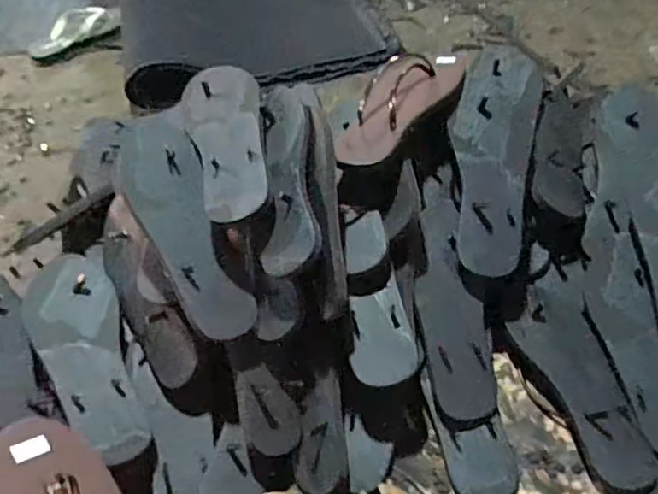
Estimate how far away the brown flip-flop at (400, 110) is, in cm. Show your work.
Edges: (344, 165), (466, 56)
Real size ~ 19.8 cm
Size in pixels = sqrt((466 - 344)**2 + (165 - 56)**2) = 164 px
Focal length ~ 590 px
Distance from the camera = focal length * real size / size in pixels = 590 * 19.8 / 164 = 71.2 cm
